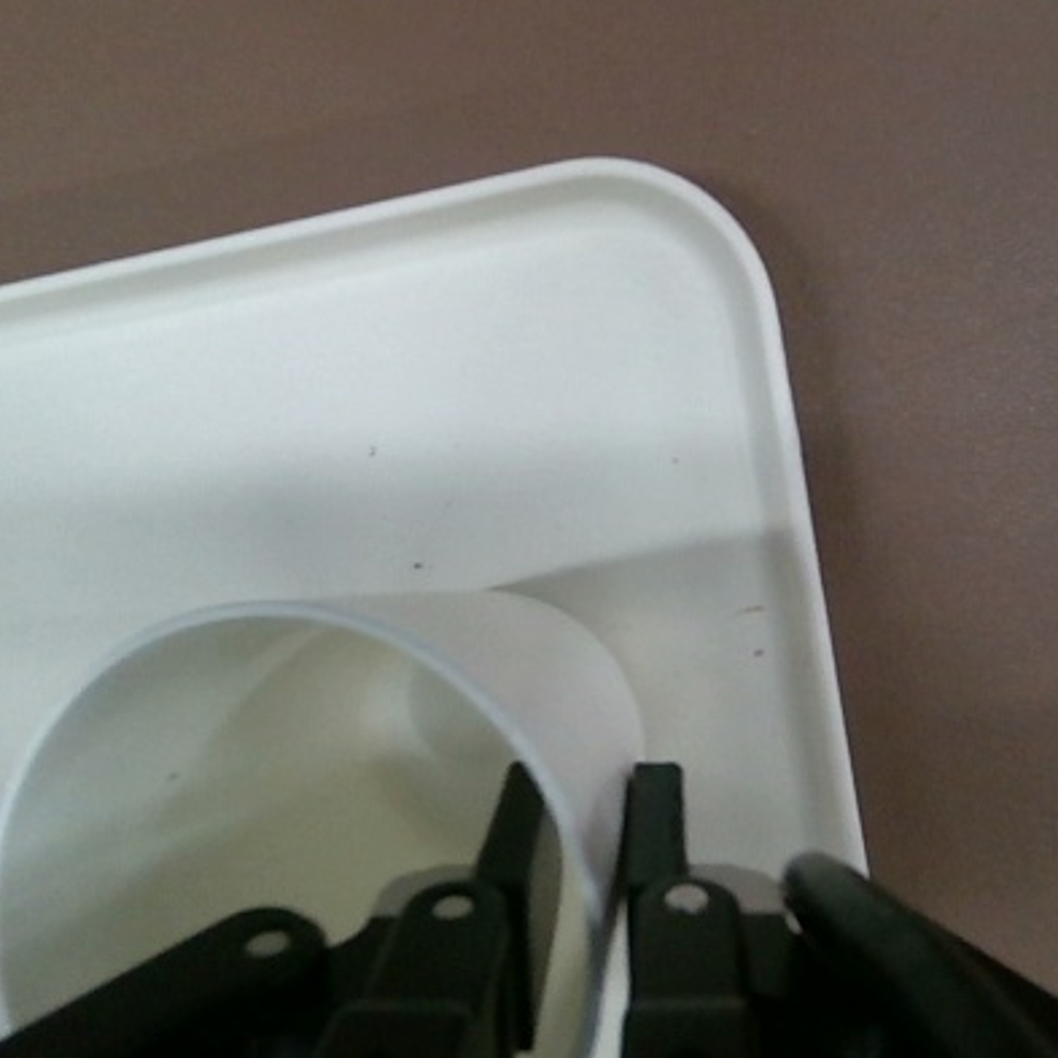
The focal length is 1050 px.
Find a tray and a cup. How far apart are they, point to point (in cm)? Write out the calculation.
Tray: at (502, 380), depth ≈ 20.1 cm
Cup: at (262, 755), depth ≈ 17.4 cm
Offset across the image ≈ 7.4 cm
Depth offset = 20.1 − 17.4 = 2.7 cm
Straight-line distance = √(offset across the image² + depth offset²) = √(7.4² + 2.7²) = 7.9 cm
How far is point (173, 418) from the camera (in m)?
0.214
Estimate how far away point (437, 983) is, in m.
0.101
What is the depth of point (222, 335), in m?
0.212
